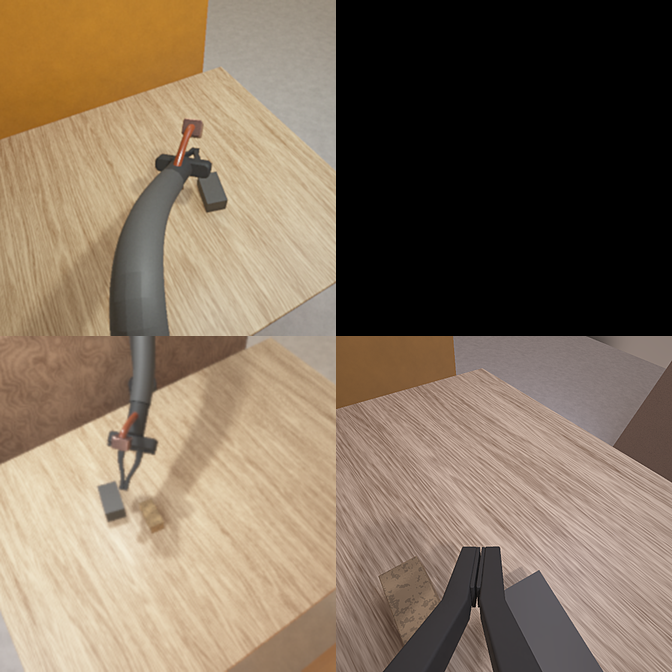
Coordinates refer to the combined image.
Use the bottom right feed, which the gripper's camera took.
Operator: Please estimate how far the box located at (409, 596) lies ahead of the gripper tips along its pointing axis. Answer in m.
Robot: 0.042 m along the approach axis.
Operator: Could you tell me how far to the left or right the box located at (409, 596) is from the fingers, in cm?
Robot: It's 6.8 cm to the left.
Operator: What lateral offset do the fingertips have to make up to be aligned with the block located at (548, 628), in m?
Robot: It's 0.047 m to the right.
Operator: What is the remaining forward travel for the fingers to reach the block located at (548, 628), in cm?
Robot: 2.3 cm ahead.
